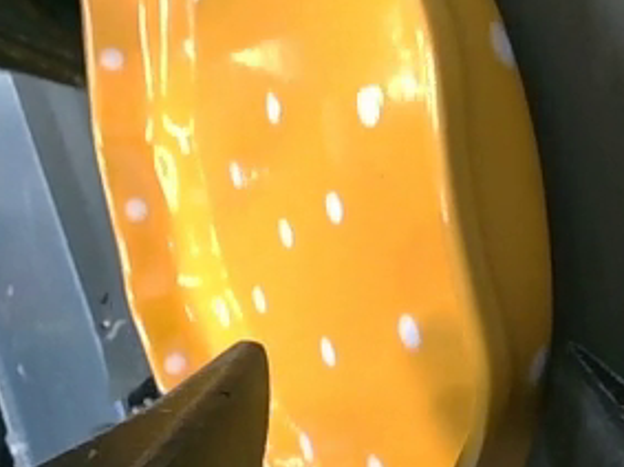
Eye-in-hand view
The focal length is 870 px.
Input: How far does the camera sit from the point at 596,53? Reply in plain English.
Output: The point at 596,53 sits about 12.1 centimeters away.
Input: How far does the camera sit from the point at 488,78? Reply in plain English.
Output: The point at 488,78 sits about 11.9 centimeters away.
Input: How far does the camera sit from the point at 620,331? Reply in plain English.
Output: The point at 620,331 sits about 12.9 centimeters away.
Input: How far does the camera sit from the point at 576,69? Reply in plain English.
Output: The point at 576,69 sits about 12.5 centimeters away.
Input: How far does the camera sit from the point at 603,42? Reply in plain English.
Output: The point at 603,42 sits about 11.9 centimeters away.
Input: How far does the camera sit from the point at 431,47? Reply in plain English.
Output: The point at 431,47 sits about 11.4 centimeters away.
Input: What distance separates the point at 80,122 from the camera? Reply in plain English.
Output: It's roughly 36.4 centimeters from the lens.
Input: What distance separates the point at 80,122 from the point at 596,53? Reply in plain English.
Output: Roughly 27.8 centimeters in a straight line.
